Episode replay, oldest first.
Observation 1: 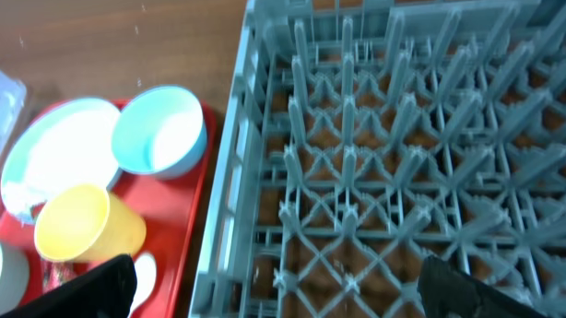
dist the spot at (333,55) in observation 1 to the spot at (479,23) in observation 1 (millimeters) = 174
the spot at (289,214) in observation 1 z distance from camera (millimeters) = 247
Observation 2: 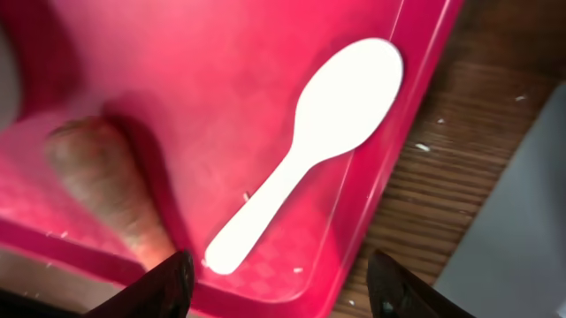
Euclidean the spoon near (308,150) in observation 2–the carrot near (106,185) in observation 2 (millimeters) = 101
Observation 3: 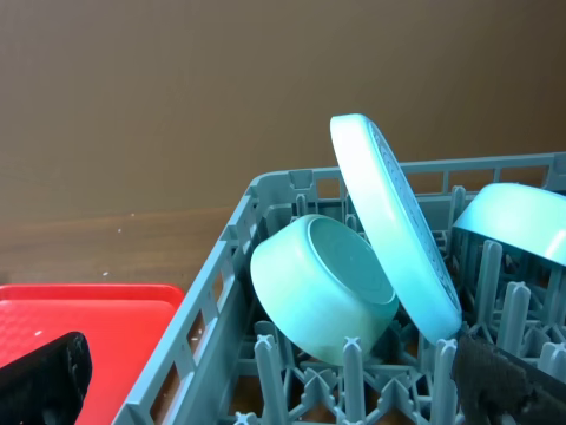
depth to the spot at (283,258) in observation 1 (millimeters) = 297
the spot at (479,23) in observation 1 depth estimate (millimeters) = 357
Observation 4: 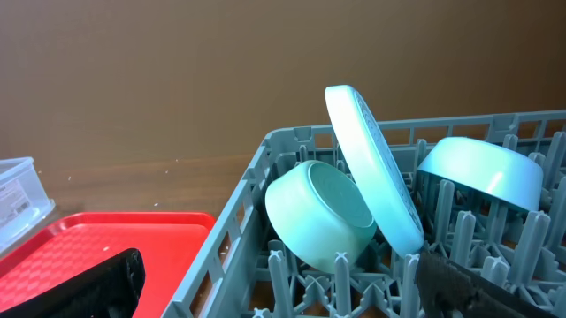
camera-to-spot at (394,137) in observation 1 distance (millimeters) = 323
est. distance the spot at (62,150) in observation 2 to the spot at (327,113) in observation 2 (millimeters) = 121
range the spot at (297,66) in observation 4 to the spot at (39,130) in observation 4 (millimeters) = 627
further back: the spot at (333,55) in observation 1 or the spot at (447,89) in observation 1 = spot at (333,55) in observation 1
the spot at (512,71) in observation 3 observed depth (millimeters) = 531
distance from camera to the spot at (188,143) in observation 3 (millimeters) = 604
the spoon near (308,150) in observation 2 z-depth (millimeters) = 128
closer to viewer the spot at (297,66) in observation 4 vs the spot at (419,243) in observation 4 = spot at (419,243) in observation 4
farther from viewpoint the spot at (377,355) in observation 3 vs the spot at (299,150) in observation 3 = spot at (299,150) in observation 3
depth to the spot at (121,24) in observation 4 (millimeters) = 553
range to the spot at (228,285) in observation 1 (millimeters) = 258
